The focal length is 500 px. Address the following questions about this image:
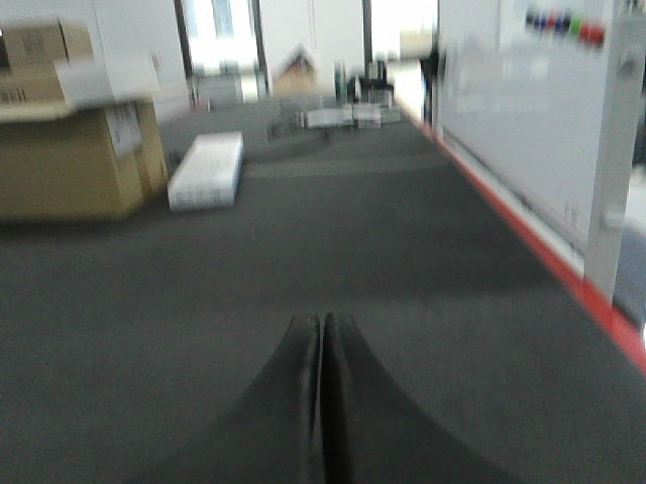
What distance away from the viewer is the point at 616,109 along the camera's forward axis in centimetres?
59.0

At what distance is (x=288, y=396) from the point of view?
0.277 ft

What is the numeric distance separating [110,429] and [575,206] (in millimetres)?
656

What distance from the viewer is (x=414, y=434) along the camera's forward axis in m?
0.07

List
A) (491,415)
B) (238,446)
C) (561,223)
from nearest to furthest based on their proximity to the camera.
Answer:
(238,446) < (491,415) < (561,223)

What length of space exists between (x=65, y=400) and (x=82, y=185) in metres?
0.63

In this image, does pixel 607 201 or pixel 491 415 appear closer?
pixel 491 415

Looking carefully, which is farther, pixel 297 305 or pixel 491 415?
pixel 297 305

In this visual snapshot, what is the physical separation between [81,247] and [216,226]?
243mm

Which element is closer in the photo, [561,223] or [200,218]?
[561,223]

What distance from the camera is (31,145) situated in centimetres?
100.5

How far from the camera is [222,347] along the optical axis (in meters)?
0.58

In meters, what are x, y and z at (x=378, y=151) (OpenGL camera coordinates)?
(0.163, 0.225, -1.510)

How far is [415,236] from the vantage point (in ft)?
2.79

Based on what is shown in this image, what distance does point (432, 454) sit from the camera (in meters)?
0.07

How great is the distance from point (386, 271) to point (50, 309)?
0.47 meters

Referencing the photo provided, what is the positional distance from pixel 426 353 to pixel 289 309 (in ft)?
0.64

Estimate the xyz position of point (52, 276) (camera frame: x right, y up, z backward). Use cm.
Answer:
(-43.1, -8.1, -79.8)

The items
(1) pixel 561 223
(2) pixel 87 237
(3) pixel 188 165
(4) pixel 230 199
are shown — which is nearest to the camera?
(1) pixel 561 223

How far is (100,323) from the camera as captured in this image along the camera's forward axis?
652mm

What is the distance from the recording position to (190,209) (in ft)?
3.56

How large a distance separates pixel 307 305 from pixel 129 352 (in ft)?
0.72

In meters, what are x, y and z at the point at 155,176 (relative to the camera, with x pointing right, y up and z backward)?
(-0.406, 0.118, -1.207)
